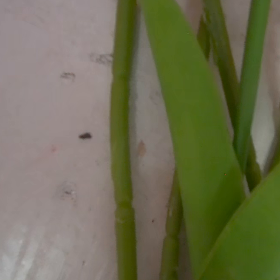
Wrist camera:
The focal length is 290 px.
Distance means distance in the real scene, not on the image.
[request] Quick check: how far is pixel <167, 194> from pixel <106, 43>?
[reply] 46 mm
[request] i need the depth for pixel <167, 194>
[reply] 93 mm
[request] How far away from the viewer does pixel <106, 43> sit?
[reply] 90 mm
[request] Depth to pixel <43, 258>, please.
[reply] 94 mm
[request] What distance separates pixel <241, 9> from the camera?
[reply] 89 mm
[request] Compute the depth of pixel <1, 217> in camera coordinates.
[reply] 94 mm
